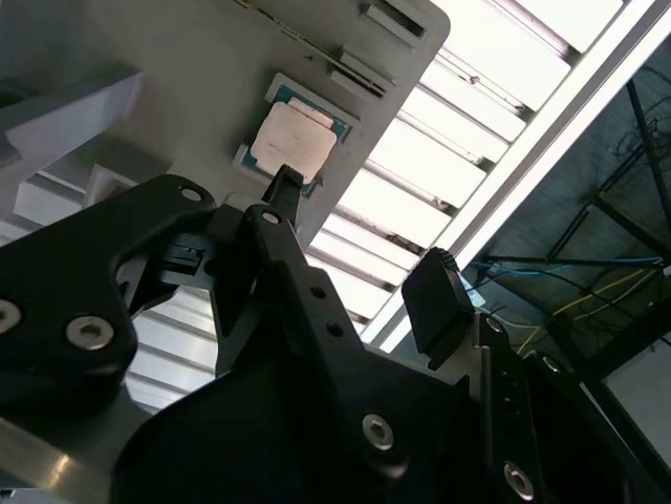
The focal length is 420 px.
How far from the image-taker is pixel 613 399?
1.119m

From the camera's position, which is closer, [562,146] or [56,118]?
[56,118]

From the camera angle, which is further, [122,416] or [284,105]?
[284,105]

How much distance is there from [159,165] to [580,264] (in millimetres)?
1138

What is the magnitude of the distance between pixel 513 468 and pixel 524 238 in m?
1.350

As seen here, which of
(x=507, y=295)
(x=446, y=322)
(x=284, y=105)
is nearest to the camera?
(x=446, y=322)

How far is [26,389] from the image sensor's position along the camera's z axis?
5.3 centimetres

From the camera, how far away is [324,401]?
67 millimetres

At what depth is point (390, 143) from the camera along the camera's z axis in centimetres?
27.5

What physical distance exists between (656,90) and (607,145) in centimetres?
16.6

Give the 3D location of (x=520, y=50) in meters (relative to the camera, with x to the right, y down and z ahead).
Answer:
(0.113, -0.120, 0.249)

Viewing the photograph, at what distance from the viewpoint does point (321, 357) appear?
73 mm

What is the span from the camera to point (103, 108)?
0.212 meters

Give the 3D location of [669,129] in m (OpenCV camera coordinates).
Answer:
(0.923, -0.328, 1.129)

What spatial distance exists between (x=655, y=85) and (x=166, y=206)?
137.3 centimetres

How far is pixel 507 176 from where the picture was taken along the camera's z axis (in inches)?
11.41

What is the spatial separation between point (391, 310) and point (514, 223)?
1050 millimetres

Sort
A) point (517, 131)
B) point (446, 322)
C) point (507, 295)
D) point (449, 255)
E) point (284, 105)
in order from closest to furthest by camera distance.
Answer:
point (446, 322)
point (449, 255)
point (284, 105)
point (517, 131)
point (507, 295)

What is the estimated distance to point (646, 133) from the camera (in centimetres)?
99.9

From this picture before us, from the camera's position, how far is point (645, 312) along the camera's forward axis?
143.0 centimetres

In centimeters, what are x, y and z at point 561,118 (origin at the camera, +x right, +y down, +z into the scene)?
(14.9, -8.5, 26.9)

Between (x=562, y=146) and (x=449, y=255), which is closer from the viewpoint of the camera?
(x=449, y=255)

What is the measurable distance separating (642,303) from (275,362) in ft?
5.680
